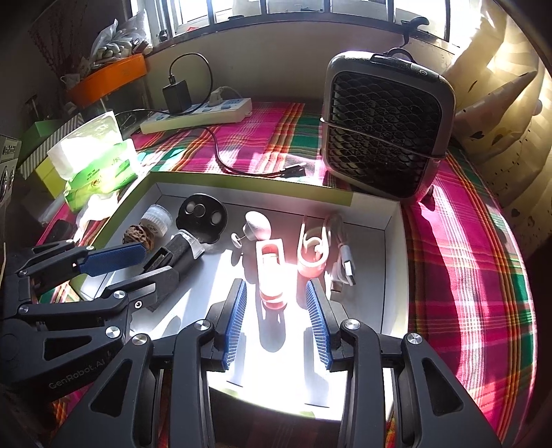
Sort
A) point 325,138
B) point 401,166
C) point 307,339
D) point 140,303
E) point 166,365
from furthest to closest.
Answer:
1. point 325,138
2. point 401,166
3. point 307,339
4. point 140,303
5. point 166,365

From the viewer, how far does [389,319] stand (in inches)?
4.42

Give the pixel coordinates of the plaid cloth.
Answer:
(466, 241)

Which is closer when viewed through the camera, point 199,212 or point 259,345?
point 259,345

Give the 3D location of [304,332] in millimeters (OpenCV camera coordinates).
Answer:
(19, 65, 124)

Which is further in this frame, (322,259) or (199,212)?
(199,212)

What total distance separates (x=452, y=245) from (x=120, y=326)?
0.258 metres

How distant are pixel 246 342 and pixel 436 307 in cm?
14.3

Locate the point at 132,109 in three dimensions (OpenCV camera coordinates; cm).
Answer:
(-42.0, -35.9, 44.6)

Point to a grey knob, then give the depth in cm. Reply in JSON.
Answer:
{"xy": [257, 226], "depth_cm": 15.1}

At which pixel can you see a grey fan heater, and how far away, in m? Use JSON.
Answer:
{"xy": [385, 128], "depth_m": 0.138}

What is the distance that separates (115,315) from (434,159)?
0.775ft

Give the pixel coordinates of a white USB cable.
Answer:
(343, 262)

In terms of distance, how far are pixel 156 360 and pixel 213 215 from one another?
12.6cm

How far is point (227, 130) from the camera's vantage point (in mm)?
316

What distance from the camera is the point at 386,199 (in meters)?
0.143

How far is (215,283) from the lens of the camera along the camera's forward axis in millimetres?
150

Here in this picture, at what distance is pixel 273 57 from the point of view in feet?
1.195

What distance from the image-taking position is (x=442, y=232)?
162 mm

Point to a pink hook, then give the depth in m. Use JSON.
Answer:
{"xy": [312, 253], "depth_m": 0.145}

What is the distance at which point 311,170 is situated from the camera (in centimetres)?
22.7

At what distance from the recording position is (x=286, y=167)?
222 mm
